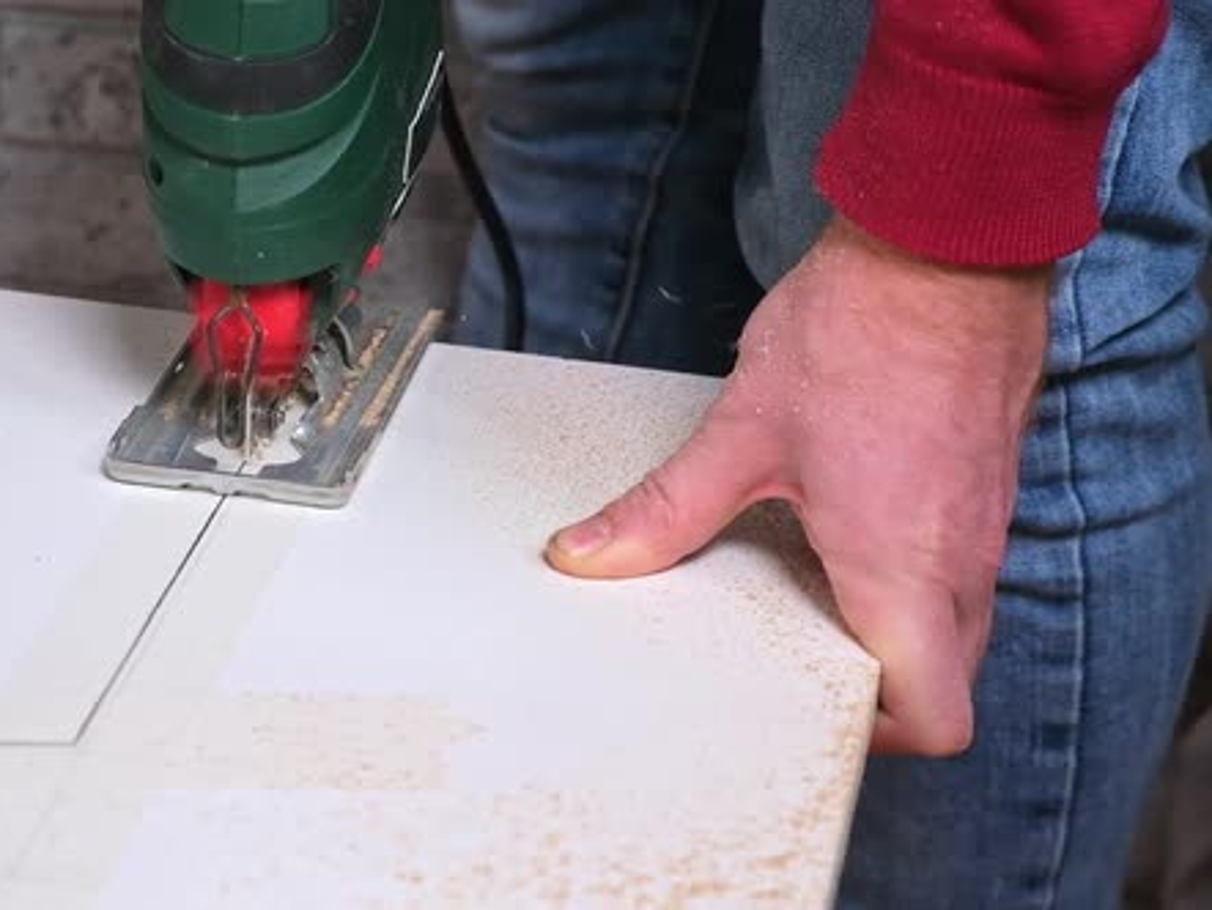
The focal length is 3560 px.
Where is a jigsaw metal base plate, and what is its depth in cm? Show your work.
Location: (303, 434)
Edge pixels: (108, 475), (434, 335)
Apparent size = sqrt((434 - 108)^2 + (475 - 335)^2) = 355 px
Actual size: about 12.0 cm
Distance from the camera = focal length * actual size / apparent size = 3560 * 12.0 / 355 = 120.3 cm
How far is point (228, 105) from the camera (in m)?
1.124
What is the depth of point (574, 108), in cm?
150.1
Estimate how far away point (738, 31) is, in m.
1.469
